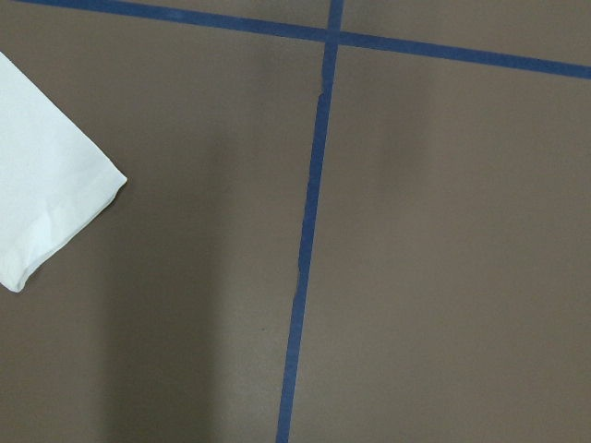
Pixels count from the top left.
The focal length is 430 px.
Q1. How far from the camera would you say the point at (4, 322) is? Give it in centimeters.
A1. 33.0

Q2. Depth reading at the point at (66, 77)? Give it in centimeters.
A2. 32.2

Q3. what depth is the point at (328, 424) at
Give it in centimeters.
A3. 34.5

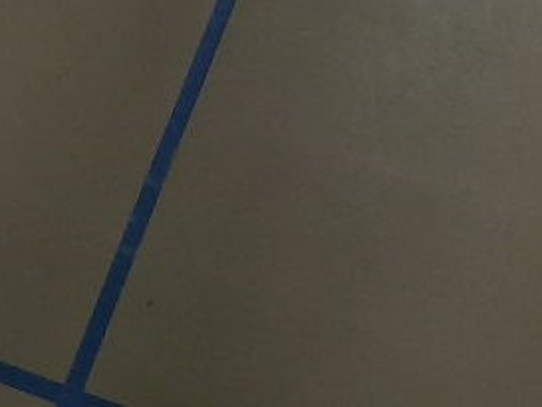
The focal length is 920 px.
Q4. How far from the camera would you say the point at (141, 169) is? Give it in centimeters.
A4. 47.9

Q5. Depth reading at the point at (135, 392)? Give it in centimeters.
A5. 46.3

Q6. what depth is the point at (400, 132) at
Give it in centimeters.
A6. 48.3

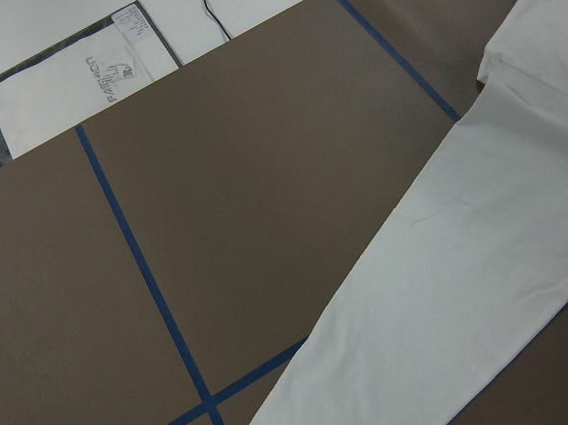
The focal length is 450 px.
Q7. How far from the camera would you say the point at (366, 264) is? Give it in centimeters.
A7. 48.0

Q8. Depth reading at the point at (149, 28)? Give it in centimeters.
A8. 79.1

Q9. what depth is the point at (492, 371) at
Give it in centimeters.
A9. 42.6

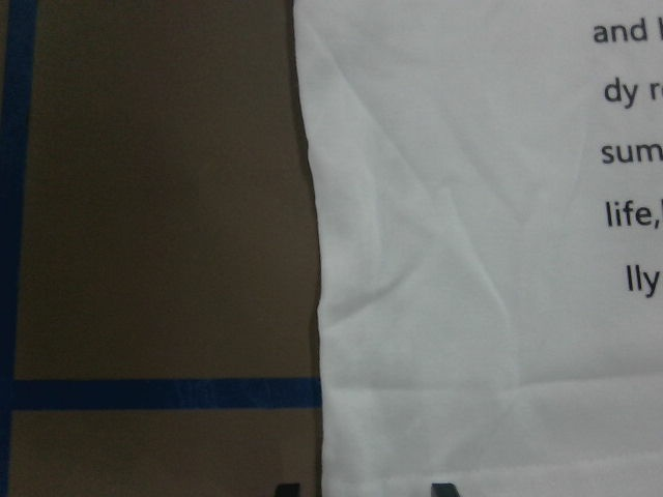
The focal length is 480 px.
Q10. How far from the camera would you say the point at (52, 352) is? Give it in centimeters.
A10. 16.1

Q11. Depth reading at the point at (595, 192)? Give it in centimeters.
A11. 16.9

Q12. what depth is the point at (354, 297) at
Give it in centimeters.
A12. 16.4

